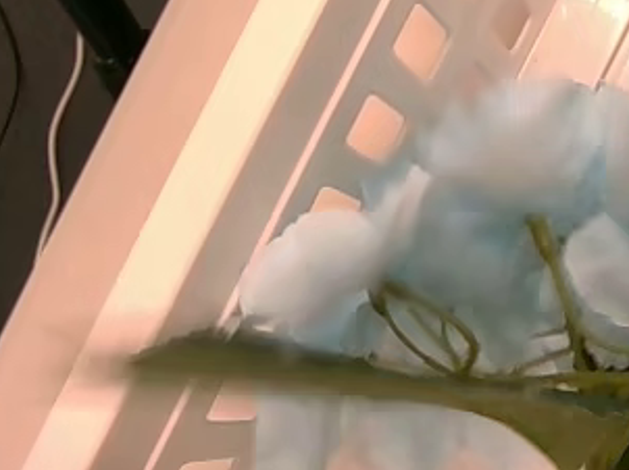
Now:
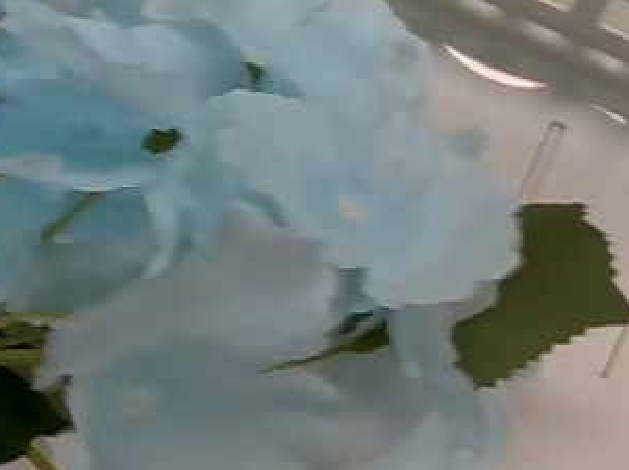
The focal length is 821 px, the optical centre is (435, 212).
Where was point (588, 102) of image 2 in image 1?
out of view
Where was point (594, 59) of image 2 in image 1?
out of view
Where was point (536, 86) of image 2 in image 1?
out of view
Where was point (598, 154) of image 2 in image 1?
out of view
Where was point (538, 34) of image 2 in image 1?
out of view
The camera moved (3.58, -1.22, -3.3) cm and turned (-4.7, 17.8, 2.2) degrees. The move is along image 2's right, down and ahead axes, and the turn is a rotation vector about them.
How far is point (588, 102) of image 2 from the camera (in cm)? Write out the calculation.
In image 1: out of view, so can't triangulate
Depth by eye: about 28.7 cm
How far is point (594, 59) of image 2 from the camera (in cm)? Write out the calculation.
In image 1: out of view, so can't triangulate
Depth by eye: about 28.5 cm
